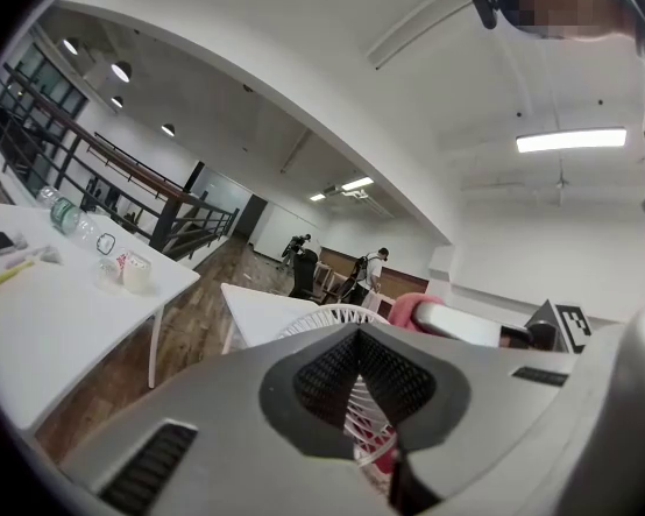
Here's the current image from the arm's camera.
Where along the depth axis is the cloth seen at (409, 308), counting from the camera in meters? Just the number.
0.16
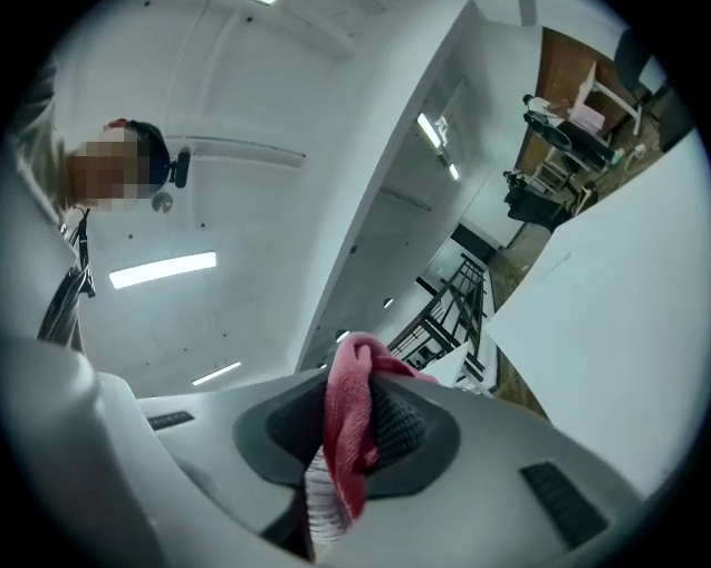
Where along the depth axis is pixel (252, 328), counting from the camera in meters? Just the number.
4.01
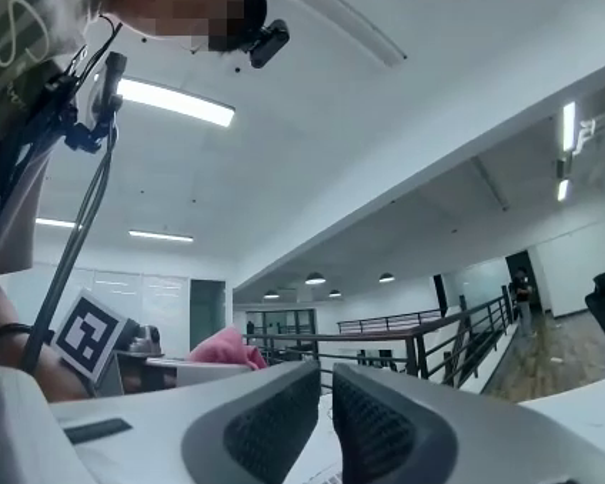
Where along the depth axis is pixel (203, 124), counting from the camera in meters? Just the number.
2.58
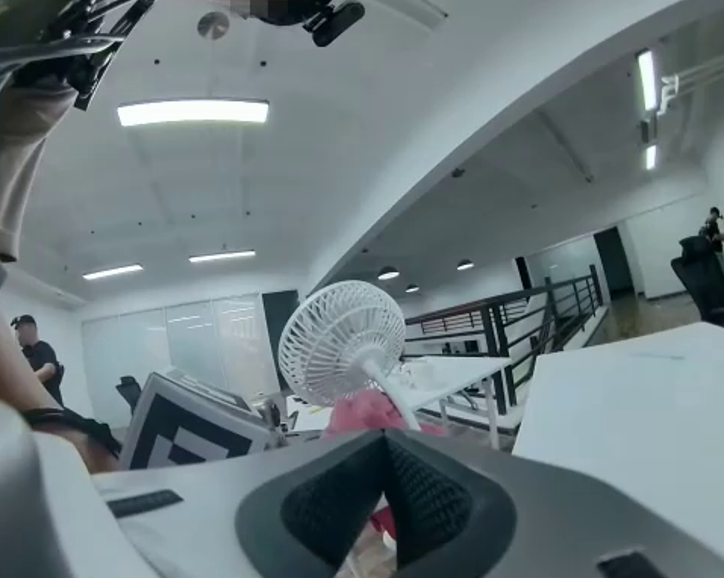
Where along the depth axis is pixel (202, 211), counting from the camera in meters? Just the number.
3.62
